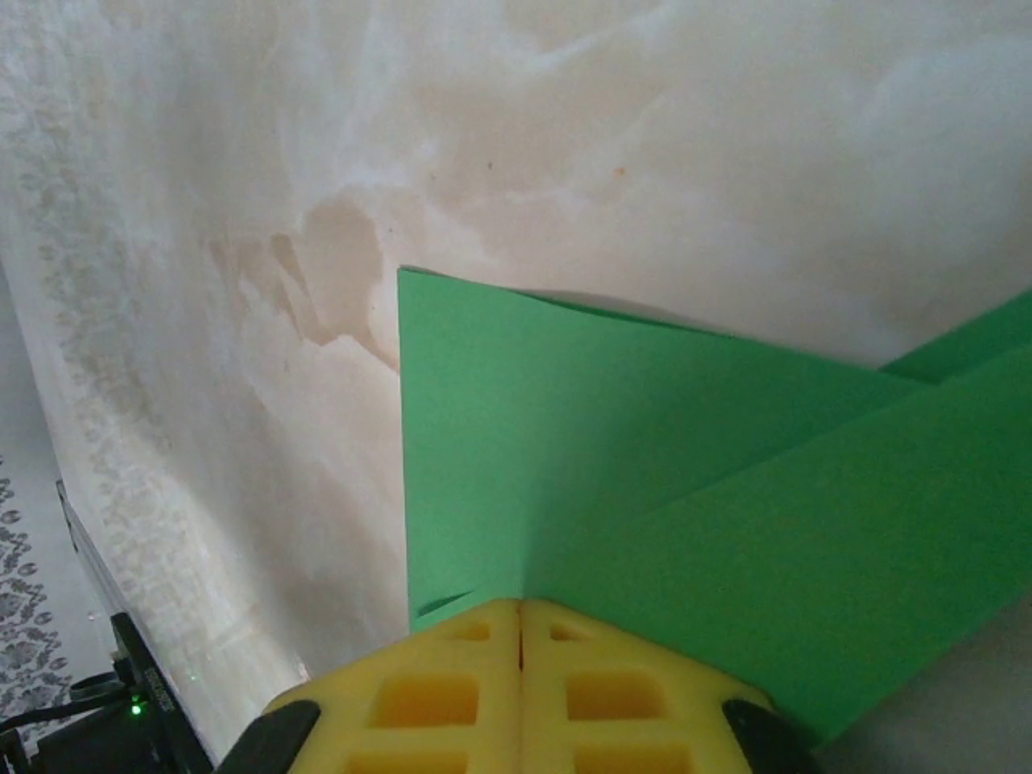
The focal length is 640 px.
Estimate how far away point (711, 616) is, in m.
0.07
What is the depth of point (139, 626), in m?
0.43
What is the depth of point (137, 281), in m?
0.21
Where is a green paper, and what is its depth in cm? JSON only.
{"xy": [832, 565], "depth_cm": 5.9}
